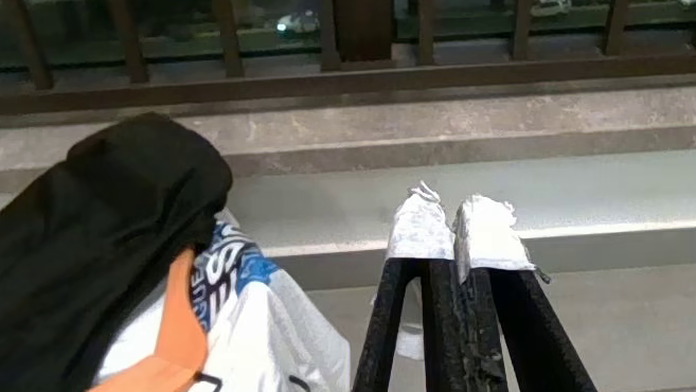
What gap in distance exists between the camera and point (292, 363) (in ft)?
1.697

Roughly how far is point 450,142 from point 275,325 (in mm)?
447

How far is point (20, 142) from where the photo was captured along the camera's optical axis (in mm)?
938

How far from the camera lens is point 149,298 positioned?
0.610 metres

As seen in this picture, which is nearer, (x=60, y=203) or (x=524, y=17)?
(x=60, y=203)

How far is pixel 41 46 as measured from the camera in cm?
94.3

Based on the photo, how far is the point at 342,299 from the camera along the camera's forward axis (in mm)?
1033

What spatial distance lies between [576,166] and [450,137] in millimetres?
191

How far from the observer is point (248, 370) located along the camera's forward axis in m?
0.488

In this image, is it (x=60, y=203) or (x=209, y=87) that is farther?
(x=209, y=87)

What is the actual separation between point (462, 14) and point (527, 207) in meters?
0.282

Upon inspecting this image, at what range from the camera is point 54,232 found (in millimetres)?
659

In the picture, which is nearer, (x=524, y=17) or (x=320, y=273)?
(x=524, y=17)

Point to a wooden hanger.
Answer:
[157,378]

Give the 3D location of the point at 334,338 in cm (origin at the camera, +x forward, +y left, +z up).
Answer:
(59.0, 1.1, -12.3)

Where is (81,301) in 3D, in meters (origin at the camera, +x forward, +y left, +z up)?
(0.593, 0.225, -0.089)

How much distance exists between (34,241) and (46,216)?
0.027m

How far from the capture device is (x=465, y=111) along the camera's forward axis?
913mm
